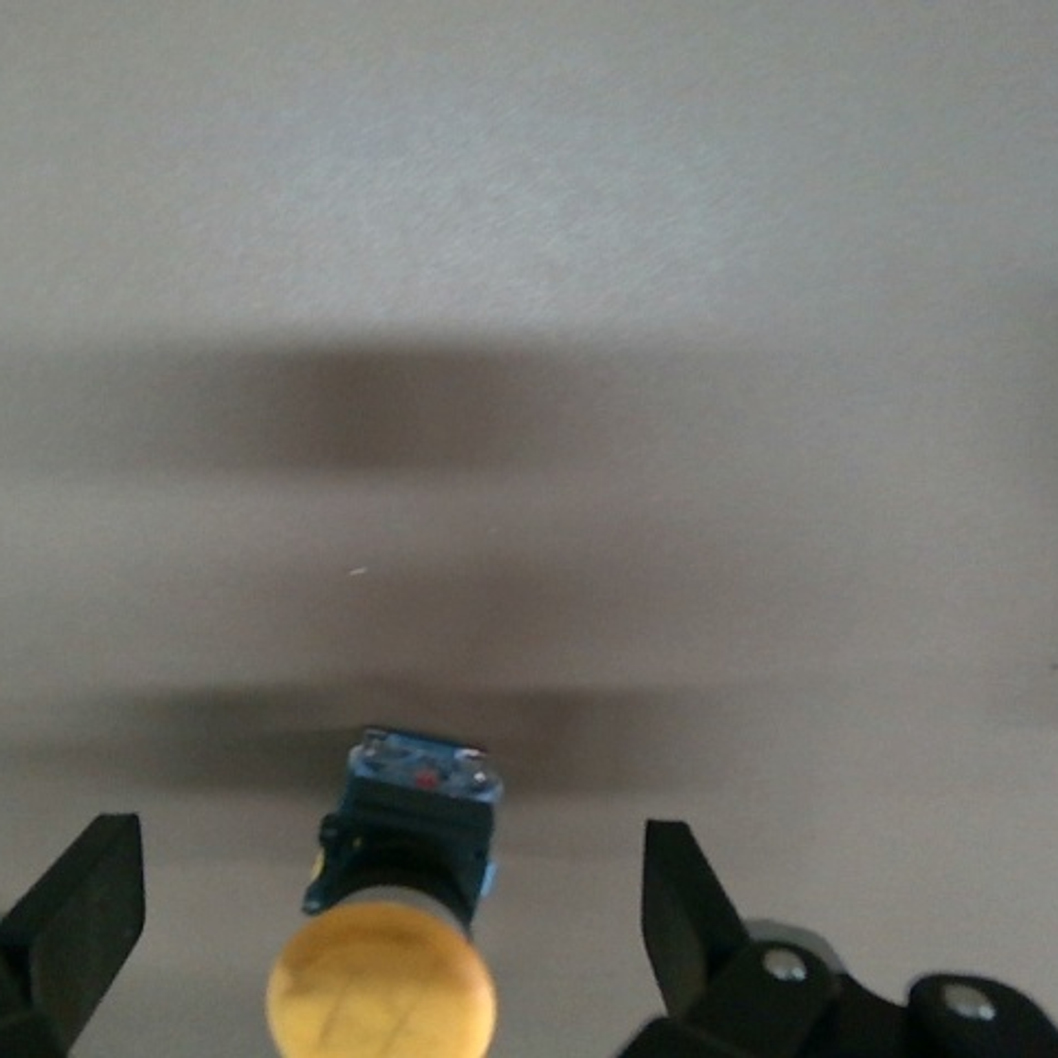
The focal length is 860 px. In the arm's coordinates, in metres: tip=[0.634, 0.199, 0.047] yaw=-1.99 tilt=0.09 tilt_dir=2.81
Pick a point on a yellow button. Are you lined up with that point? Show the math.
Yellow button: pixel (384, 986)
Spot straight below the gripper: (401, 842)
Error right in the image ≈ -0.002 m
Error up in the image ≈ -0.011 m
Image right, in the arm's axes = (cos(yaw), sin(yaw)) = (cos(-1.99), sin(-1.99)) = (-0.407, -0.913)
Image up, in the arm's axes = (-sin(yaw), cos(yaw)) = (0.913, -0.407)
Move = error right · image right + error up · image up = -0.002 · (-0.407, -0.913) + (-0.011) · (0.913, -0.407) = (-0.009, 0.006) m
Goal = tip + move = (0.634, 0.199) + (-0.009, 0.006) = (0.625, 0.205) m
Distance to move = √((-0.009)² + 0.006²) = 0.011 m
Lined up (within 0.02 m)? 0.011 < 0.02, so yes
